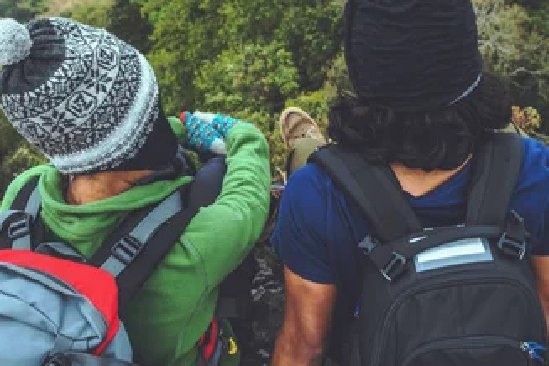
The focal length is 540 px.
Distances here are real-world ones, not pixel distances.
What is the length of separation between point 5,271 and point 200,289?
477 mm

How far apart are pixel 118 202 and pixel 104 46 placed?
1.29 feet

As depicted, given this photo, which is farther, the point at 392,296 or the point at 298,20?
the point at 298,20

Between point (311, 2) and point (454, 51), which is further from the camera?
point (311, 2)

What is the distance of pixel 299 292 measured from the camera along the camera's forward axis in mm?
1469

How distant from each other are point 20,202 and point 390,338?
1131 mm

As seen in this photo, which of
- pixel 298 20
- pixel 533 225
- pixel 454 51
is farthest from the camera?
pixel 298 20

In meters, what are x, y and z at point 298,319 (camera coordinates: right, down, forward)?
(0.07, 0.39, 1.53)

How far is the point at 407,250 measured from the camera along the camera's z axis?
125 centimetres

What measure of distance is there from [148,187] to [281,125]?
116 cm

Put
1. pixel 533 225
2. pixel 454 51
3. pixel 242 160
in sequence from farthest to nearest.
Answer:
1. pixel 242 160
2. pixel 533 225
3. pixel 454 51

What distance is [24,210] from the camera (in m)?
1.58

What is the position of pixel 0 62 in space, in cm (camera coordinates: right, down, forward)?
(-62, -27, 125)

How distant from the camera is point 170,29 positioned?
1724cm

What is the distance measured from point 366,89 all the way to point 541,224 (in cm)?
61

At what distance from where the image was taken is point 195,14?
55.2 ft

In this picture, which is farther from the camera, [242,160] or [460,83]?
[242,160]

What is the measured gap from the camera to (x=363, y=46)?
45.5 inches

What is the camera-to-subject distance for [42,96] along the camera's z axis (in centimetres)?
124

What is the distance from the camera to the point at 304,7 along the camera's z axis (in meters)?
13.6

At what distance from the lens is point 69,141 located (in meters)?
1.33

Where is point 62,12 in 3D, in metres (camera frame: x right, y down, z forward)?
(-14.43, -11.63, 37.25)

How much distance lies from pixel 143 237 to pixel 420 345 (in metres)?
0.73
